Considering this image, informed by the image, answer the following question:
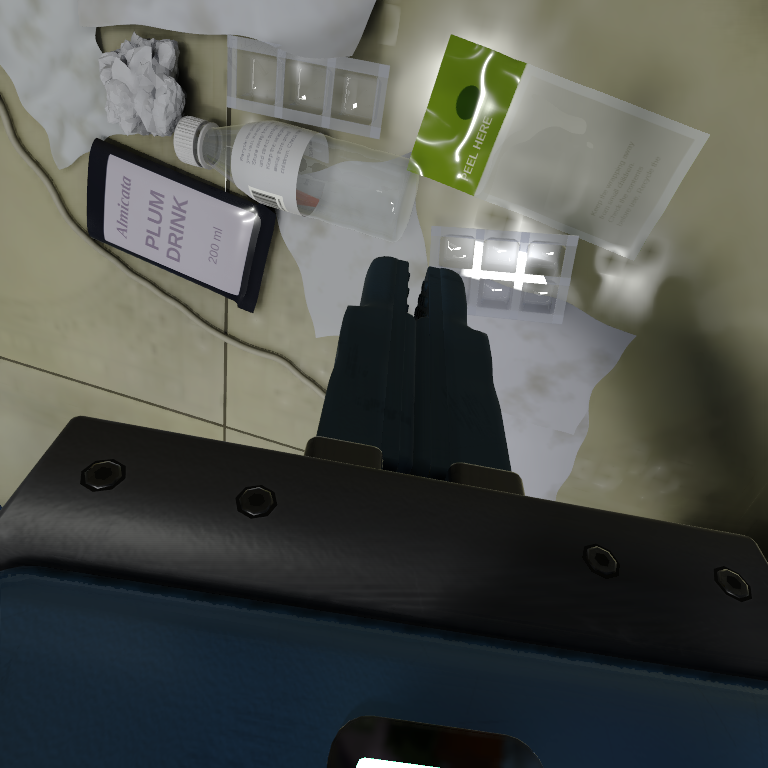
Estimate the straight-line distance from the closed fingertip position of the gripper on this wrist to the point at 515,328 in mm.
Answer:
262

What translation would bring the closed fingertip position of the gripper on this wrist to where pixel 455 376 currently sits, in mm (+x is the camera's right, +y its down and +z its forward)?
(8, 21, -47)

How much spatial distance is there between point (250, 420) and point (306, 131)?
0.27m

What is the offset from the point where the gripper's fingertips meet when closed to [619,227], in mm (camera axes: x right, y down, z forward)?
(150, -81, 194)

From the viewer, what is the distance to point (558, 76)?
1.033 feet

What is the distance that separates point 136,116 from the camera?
36.2cm

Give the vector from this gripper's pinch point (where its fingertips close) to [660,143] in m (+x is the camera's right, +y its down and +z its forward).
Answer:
(0.162, -0.124, 0.166)

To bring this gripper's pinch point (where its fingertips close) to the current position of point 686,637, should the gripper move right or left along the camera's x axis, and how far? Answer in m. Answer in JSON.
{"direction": "right", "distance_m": 0.028}

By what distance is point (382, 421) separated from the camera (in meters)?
0.09

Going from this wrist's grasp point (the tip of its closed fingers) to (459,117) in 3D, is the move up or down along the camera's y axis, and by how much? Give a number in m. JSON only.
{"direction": "up", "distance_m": 0.150}

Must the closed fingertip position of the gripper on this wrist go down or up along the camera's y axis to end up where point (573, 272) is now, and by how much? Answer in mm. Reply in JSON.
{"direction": "up", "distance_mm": 56}

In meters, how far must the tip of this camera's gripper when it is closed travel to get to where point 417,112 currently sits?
0.25

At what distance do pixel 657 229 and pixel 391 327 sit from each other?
11.89 inches

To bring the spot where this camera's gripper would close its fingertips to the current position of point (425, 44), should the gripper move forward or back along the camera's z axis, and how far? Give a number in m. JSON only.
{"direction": "forward", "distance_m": 0.174}

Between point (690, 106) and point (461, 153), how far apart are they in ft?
0.45

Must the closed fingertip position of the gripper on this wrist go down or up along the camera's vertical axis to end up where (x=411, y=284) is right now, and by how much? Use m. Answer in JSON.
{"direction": "up", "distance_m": 0.054}

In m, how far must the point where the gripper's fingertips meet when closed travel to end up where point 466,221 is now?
0.24

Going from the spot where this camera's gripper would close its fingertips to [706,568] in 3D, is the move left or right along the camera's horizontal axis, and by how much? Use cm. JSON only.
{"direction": "right", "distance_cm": 3.5}

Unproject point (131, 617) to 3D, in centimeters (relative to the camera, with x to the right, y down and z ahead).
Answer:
(-2.4, 2.2, 4.8)

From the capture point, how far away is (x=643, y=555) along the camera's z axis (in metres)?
0.07
